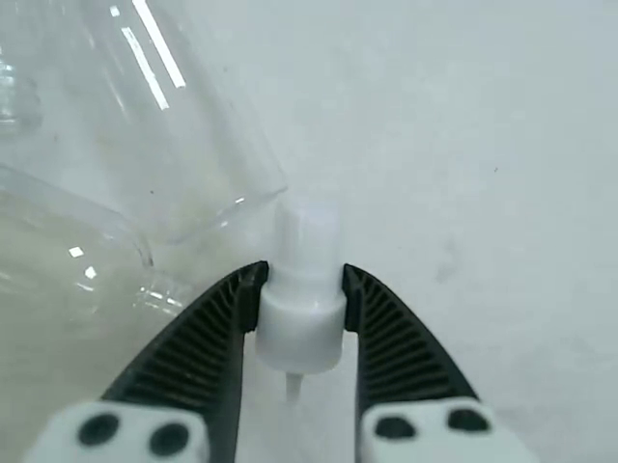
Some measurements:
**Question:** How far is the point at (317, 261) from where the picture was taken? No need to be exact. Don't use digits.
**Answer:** One hundred twenty-six millimetres

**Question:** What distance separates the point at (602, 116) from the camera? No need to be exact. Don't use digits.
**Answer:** One hundred ninety-one millimetres

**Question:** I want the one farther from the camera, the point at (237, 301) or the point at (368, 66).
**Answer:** The point at (368, 66)

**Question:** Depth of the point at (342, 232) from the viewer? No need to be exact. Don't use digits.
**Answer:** One hundred seventy-four millimetres

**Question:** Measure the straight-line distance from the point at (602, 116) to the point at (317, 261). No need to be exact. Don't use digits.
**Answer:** One hundred fifty-three millimetres

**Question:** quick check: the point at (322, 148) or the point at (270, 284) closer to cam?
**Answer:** The point at (270, 284)

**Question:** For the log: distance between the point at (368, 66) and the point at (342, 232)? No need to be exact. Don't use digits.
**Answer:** Seventy millimetres

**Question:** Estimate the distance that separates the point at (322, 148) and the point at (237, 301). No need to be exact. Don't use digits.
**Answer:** Eighty-three millimetres

